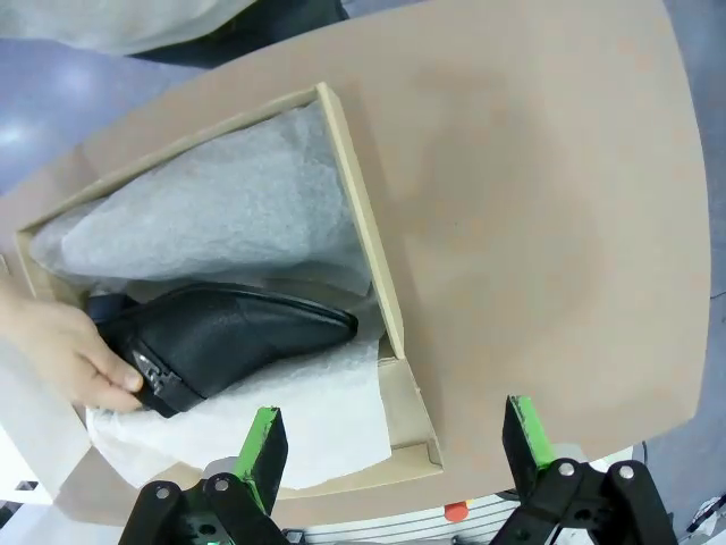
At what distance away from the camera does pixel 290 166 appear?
1.018ft

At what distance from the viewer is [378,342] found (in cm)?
33.9

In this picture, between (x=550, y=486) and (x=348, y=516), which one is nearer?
(x=550, y=486)

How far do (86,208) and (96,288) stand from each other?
0.312 ft

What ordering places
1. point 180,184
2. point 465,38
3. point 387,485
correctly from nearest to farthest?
point 180,184
point 465,38
point 387,485

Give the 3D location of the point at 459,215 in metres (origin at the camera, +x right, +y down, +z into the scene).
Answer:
(0.096, -0.066, 0.392)

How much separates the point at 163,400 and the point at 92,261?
14.5cm

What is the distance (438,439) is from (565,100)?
1.348ft

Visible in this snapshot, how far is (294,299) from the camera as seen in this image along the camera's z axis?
305 millimetres

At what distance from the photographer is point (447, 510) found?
1.795 feet

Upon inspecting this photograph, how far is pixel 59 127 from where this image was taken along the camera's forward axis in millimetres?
1287

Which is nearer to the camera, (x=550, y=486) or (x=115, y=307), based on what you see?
(x=550, y=486)

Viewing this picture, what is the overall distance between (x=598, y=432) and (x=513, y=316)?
23.2cm

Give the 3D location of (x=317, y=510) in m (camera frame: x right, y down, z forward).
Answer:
(-0.065, 0.325, 0.525)

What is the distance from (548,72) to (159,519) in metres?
0.44

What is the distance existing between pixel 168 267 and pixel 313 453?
0.22 metres

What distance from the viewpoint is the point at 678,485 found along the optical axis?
1623 millimetres

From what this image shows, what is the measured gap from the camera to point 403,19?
337mm

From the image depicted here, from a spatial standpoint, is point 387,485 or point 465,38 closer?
point 465,38

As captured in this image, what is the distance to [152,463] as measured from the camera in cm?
38.6

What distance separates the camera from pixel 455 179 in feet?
1.25

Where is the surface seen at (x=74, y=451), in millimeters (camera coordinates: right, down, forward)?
(-434, 253, 474)

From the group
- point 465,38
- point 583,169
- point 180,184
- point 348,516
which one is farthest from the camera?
point 348,516
